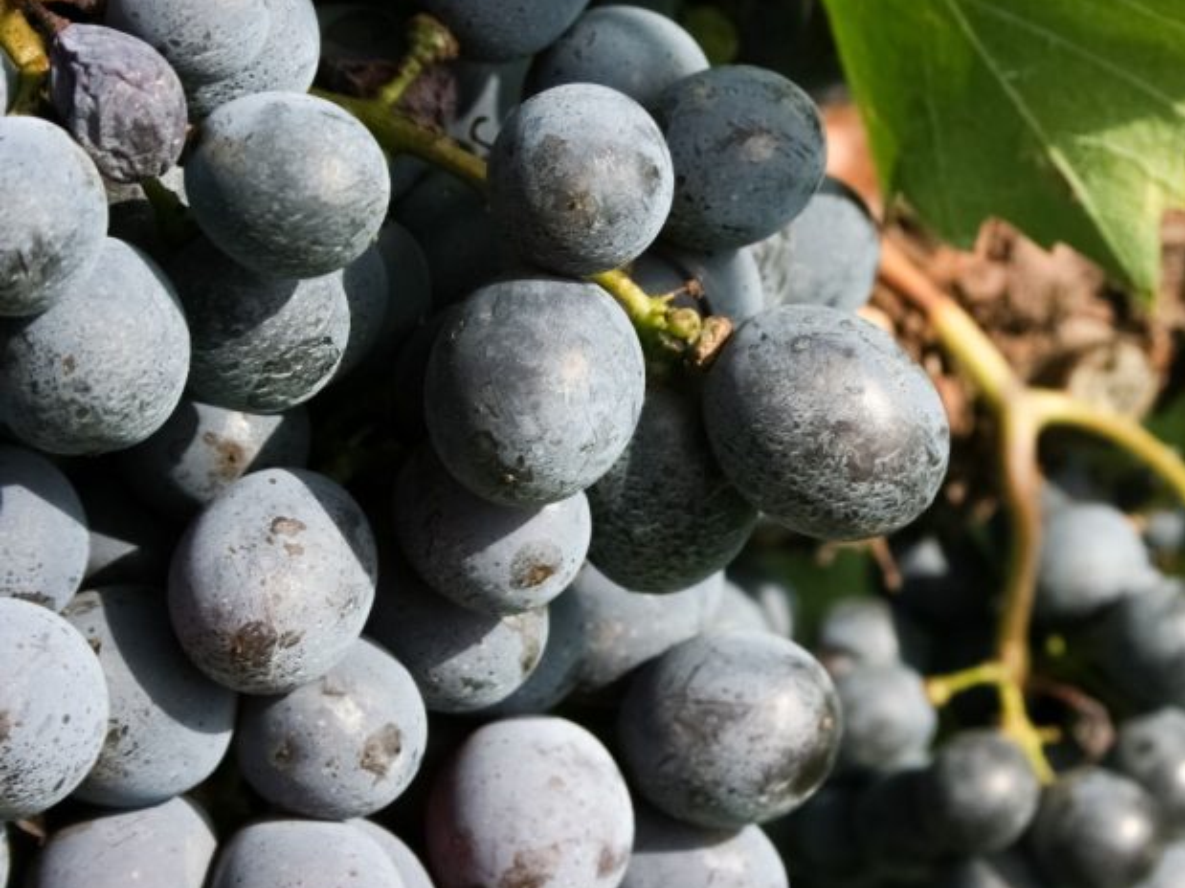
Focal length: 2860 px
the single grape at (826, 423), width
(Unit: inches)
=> 0.6 inches
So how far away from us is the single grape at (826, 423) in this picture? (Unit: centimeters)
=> 17.0 centimeters
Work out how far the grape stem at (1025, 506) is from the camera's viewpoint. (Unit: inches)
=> 10.0 inches
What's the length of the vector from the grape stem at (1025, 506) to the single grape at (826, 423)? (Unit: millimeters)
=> 86 millimeters
